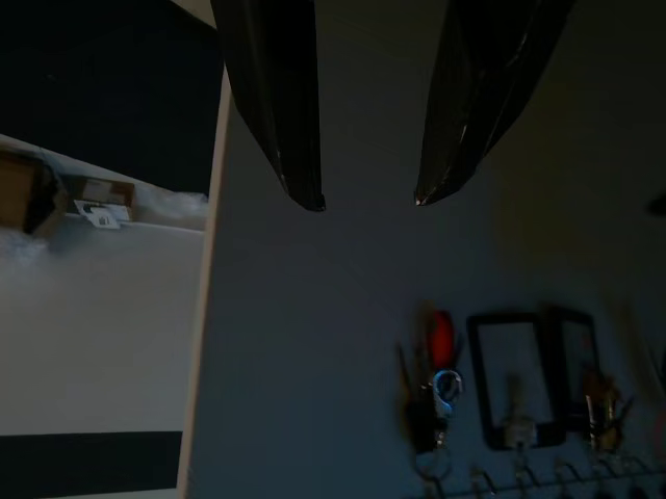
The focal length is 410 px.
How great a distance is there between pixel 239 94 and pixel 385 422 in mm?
260

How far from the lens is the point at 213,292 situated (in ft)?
0.911

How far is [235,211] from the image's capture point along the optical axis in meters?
0.302

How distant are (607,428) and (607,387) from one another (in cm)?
3.5

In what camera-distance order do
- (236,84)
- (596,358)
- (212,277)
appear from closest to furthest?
(236,84) → (212,277) → (596,358)

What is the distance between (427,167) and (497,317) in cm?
28.3

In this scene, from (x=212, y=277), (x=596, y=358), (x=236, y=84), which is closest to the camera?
(x=236, y=84)

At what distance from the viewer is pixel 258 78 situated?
0.229ft

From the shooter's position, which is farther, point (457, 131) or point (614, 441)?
point (614, 441)

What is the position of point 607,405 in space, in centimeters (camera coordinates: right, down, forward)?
(22.8, 12.3, 34.6)

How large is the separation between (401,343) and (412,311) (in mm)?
28

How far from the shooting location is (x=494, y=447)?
31.0cm

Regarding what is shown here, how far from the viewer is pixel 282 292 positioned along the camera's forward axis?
0.295m

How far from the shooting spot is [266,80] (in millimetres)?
70

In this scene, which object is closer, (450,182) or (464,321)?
(450,182)

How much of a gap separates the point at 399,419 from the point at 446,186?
0.236 m

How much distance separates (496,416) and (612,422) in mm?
107

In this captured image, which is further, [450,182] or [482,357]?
[482,357]

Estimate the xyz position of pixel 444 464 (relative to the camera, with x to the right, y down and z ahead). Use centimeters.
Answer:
(7.9, 14.5, 29.2)

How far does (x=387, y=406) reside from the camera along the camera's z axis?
0.958ft

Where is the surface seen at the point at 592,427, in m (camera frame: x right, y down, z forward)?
(0.214, 0.140, 0.343)

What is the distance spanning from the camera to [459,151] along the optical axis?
8.3 centimetres

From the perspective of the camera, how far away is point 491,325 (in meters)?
0.347
